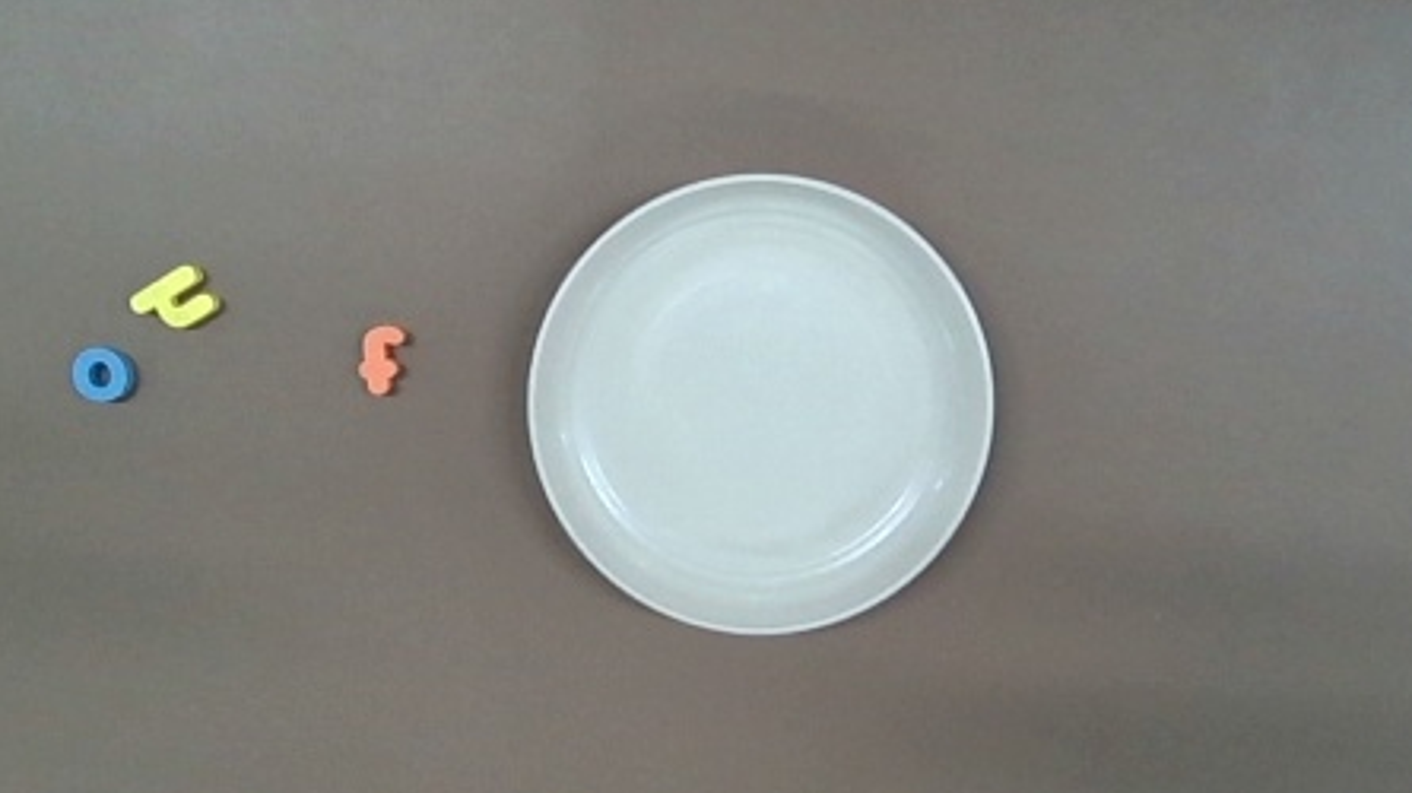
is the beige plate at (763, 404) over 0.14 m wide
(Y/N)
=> Y
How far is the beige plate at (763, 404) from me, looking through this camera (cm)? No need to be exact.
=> Approximately 54 cm
